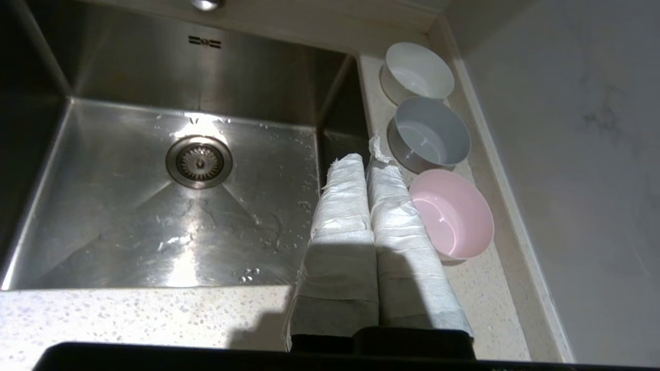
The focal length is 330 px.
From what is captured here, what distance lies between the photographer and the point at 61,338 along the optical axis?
0.888 ft

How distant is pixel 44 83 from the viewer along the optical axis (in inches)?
21.61

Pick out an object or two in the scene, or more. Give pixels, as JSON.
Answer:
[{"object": "counter", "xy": [485, 304]}, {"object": "sink", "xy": [129, 226]}, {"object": "marbled wall", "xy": [578, 154]}]

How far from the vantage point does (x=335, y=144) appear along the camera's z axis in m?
0.65

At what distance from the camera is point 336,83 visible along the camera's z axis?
0.64 m
